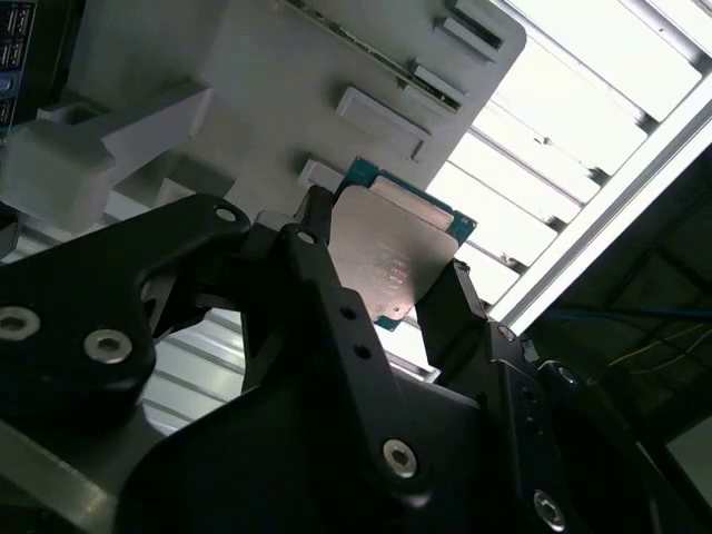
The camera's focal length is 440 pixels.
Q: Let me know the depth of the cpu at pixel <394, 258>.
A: Approximately 14.3 centimetres
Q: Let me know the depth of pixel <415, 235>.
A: Approximately 13.8 centimetres
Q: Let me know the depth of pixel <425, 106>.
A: Approximately 25.7 centimetres
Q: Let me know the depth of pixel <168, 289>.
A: Approximately 9.0 centimetres
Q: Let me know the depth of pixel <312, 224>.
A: Approximately 12.0 centimetres
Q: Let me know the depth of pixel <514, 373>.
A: Approximately 9.7 centimetres
